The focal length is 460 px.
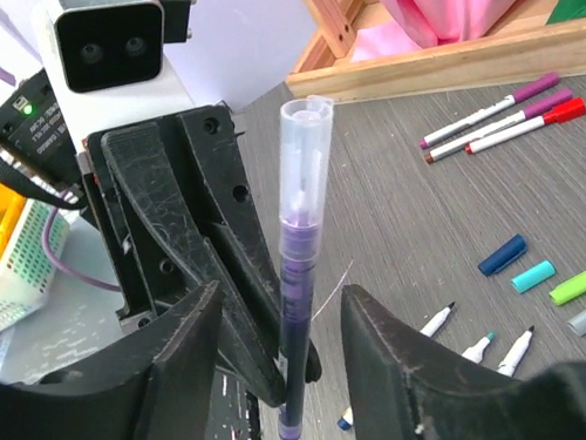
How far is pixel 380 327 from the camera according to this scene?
3.94 inches

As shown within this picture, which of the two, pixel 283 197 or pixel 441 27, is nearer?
pixel 283 197

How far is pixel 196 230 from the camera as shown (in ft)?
0.59

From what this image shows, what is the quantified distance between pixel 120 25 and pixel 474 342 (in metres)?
0.32

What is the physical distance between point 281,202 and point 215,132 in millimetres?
101

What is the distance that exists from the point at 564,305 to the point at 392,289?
13.7cm

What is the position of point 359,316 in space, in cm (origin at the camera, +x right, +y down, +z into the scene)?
(1.6, 2.3, 11.0)

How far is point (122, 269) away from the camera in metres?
0.21

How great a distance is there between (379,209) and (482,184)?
103 millimetres

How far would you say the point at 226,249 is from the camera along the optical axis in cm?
18.4

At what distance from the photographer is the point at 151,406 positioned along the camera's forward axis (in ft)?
0.23

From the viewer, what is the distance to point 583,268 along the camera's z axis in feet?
1.11

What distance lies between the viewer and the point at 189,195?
19.3 cm

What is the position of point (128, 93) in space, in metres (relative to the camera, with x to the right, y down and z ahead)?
(-0.073, -0.056, 0.204)

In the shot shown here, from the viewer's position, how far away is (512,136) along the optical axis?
0.44m

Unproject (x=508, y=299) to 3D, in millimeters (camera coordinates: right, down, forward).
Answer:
(166, 62, 354)

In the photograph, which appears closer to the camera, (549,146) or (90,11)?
(90,11)

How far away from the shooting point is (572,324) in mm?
313

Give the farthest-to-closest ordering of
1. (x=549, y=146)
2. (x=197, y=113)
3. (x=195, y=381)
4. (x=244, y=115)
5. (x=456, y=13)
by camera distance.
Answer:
(x=244, y=115)
(x=456, y=13)
(x=549, y=146)
(x=197, y=113)
(x=195, y=381)

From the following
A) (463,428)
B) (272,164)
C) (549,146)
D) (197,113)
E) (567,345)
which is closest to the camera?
(463,428)

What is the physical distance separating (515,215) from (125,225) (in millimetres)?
328

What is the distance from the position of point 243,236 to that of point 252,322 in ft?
0.12

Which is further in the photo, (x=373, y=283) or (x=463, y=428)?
(x=373, y=283)
